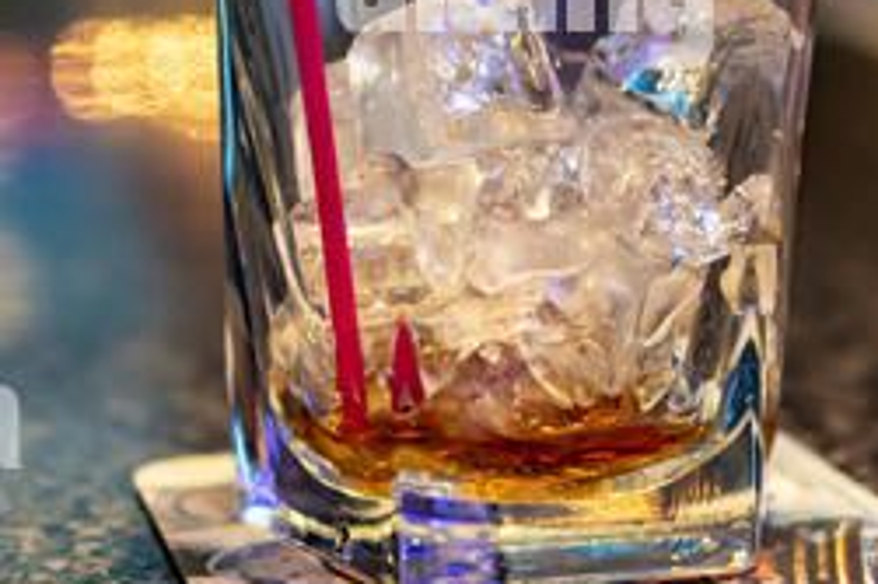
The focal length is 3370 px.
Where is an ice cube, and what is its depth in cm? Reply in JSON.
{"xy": [697, 71], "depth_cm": 46.7}
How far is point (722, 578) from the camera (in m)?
0.463
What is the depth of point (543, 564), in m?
0.453
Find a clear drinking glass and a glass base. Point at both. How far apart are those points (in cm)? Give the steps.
Clear drinking glass: pixel (519, 229), depth ≈ 45.6 cm
Glass base: pixel (519, 540), depth ≈ 45.2 cm
Difference in the image plane ≈ 4.2 cm
Depth difference = 45.6 - 45.2 = 0.4 cm
Total distance = sqrt(difference in the image plane^2 + depth difference^2) = sqrt(4.2^2 + 0.4^2) = 4.2 cm
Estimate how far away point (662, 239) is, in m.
0.460
